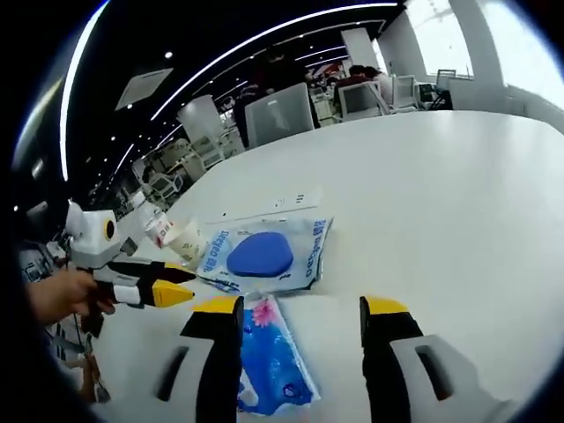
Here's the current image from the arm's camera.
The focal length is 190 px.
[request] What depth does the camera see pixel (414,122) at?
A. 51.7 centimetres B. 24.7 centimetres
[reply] A.
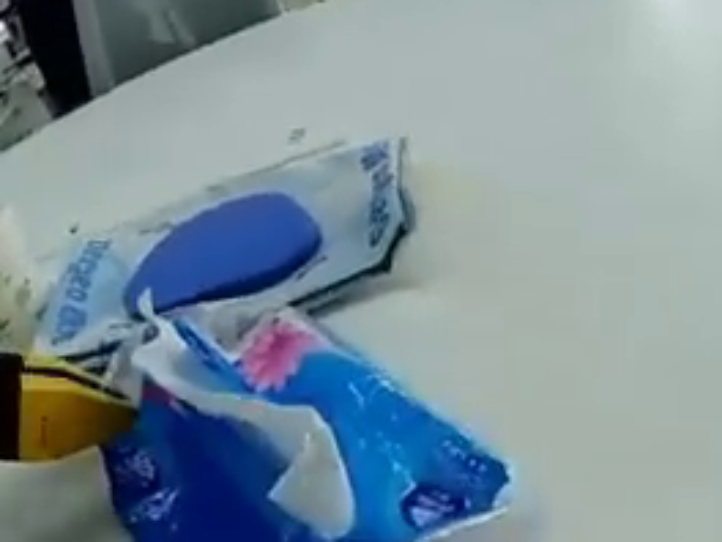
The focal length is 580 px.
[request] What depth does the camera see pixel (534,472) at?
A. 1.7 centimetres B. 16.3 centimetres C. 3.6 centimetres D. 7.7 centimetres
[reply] B.
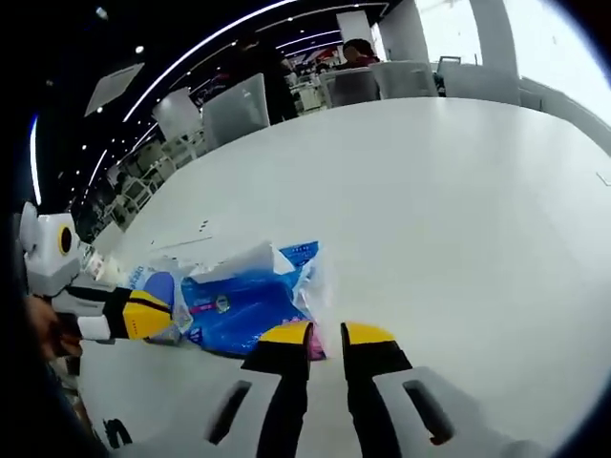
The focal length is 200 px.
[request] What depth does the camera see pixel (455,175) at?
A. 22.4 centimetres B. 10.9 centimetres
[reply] A.
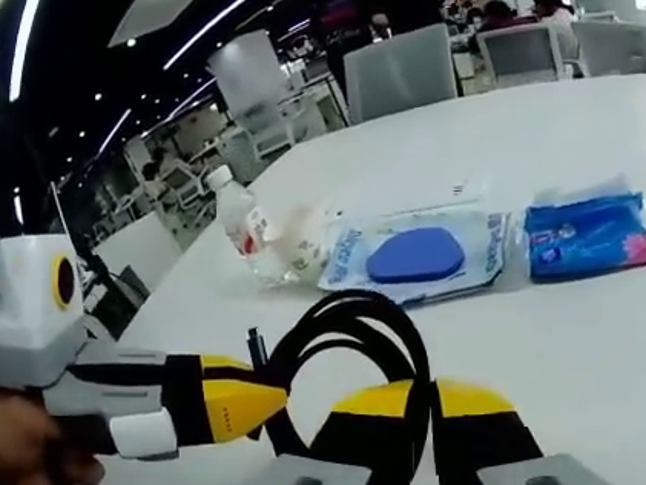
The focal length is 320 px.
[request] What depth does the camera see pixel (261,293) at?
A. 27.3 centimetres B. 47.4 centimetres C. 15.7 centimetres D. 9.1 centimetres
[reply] B.
